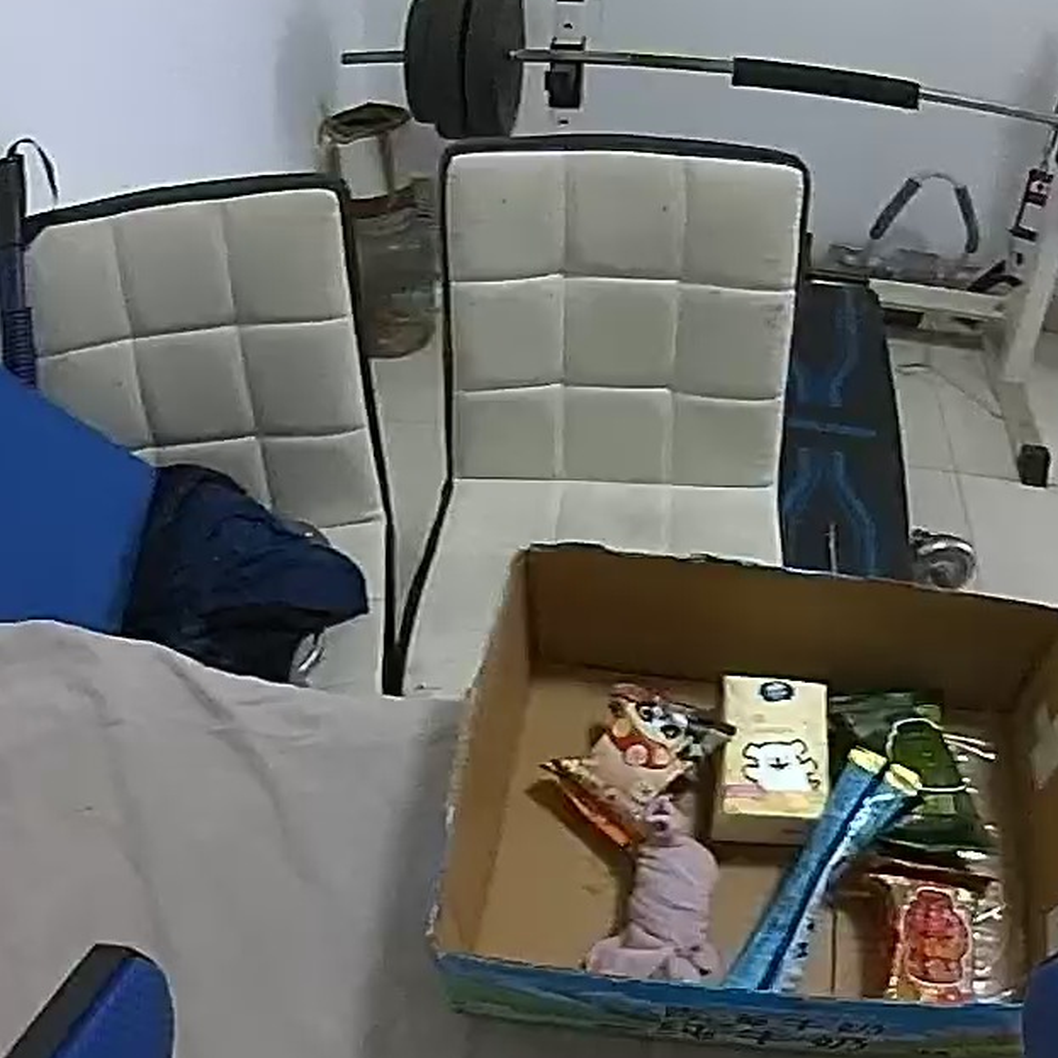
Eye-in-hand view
From the camera's view, which side of the red packet located at [934, 938] should I push, right or left, to slide it toward the yellow tissue pack?

right

Suppose a robot must pull the yellow tissue pack, not push it, so it lines up with the image centre. Which side of the yellow tissue pack should the gripper hold, right or left?

left

To drag the cartoon snack packet located at [637, 759] away from the red packet located at [934, 938], should I pull it rightward in the picture?

no

If this photo were printed as a transparency, would the grey cloth located at [77, 853] appear on the right or left when viewed face-up?

left

